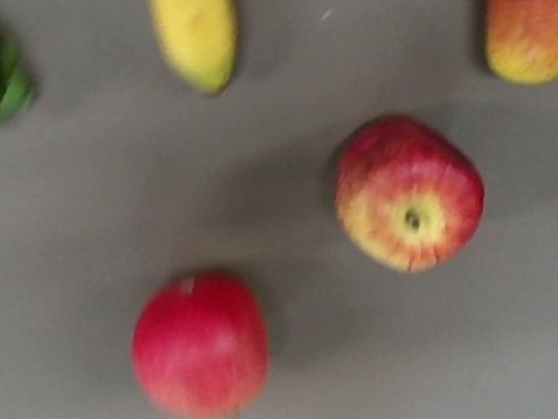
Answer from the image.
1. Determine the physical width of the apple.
77 millimetres, roughly.
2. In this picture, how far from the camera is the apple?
Depth: 340 millimetres.
